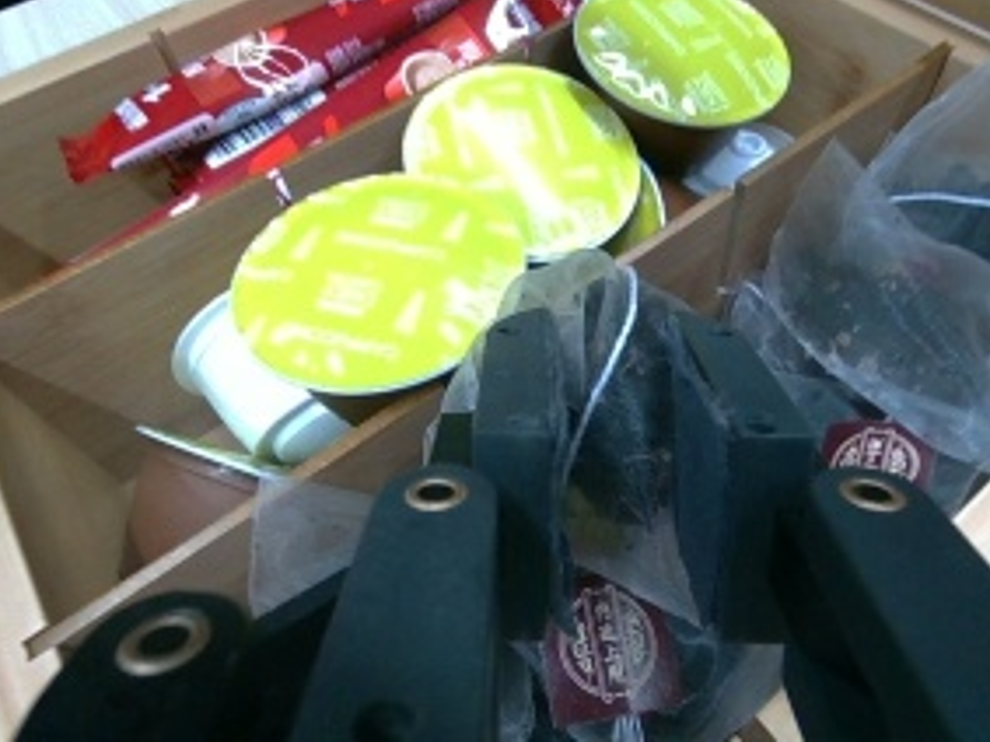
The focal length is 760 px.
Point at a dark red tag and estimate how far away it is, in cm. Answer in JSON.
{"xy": [610, 666], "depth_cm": 9.0}
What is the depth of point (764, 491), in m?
0.072
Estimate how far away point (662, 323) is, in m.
0.095
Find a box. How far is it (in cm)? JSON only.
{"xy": [26, 337], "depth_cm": 15.1}
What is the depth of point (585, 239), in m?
0.162
